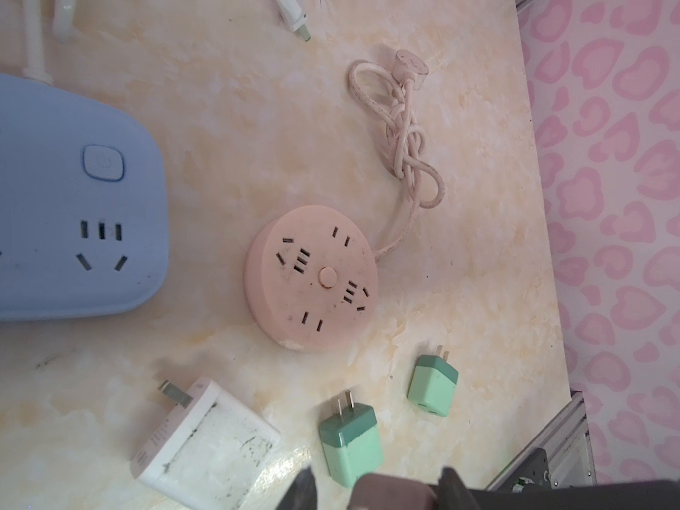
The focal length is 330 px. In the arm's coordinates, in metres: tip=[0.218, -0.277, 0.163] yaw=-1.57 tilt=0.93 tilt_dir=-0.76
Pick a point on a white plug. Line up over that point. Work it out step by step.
White plug: at (206, 453)
Where the gripper would land: (375, 486)
Offset right in the picture: about -0.008 m
Offset up in the picture: about -0.014 m (measured parallel to the ground, though from here the point appears above the landing spot)
Picture right, in the arm's axes = (cos(yaw), sin(yaw)) = (cos(-1.57), sin(-1.57)) = (0.001, -1.000)
Picture up, in the arm's axes = (-sin(yaw), cos(yaw)) = (1.000, 0.001)
Move = offset right * picture right + offset up * picture up = -0.008 * (0.001, -1.000) + (-0.014) * (1.000, 0.001) = (-0.014, 0.008) m
Target = tip + move = (0.218, -0.277) + (-0.014, 0.008) = (0.204, -0.269) m
Length of the move = sqrt((-0.014)^2 + 0.008^2) = 0.016 m
Lined up to begin with (within 0.02 m)? 0.016 < 0.02, so yes
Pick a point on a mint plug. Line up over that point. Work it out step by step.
Mint plug: at (352, 445)
Where the gripper would land: (375, 486)
Offset right in the picture: about 0.095 m (measured parallel to the ground, though from here the point appears left of the landing spot)
Offset up in the picture: about -0.028 m (measured parallel to the ground, though from here the point appears above the landing spot)
Picture right, in the arm's axes = (cos(yaw), sin(yaw)) = (cos(-1.57), sin(-1.57)) = (0.001, -1.000)
Picture up, in the arm's axes = (-sin(yaw), cos(yaw)) = (1.000, 0.001)
Move = offset right * picture right + offset up * picture up = 0.095 * (0.001, -1.000) + (-0.028) * (1.000, 0.001) = (-0.028, -0.095) m
Target = tip + move = (0.218, -0.277) + (-0.028, -0.095) = (0.190, -0.372) m
Length of the move = sqrt((-0.028)^2 + (-0.095)^2) = 0.099 m
Lined up to begin with (within 0.02 m)? 0.099 >= 0.02, so no
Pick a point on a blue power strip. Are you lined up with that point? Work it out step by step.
Blue power strip: at (27, 197)
Where the gripper would land: (375, 486)
Offset right in the picture: about -0.087 m
Offset up in the picture: about 0.097 m
Picture right, in the arm's axes = (cos(yaw), sin(yaw)) = (cos(-1.57), sin(-1.57)) = (0.001, -1.000)
Picture up, in the arm's axes = (-sin(yaw), cos(yaw)) = (1.000, 0.001)
Move = offset right * picture right + offset up * picture up = -0.087 * (0.001, -1.000) + 0.097 * (1.000, 0.001) = (0.097, 0.087) m
Target = tip + move = (0.218, -0.277) + (0.097, 0.087) = (0.315, -0.190) m
Length of the move = sqrt(0.097^2 + 0.087^2) = 0.130 m
Lined up (within 0.02 m)? 0.130 >= 0.02, so no
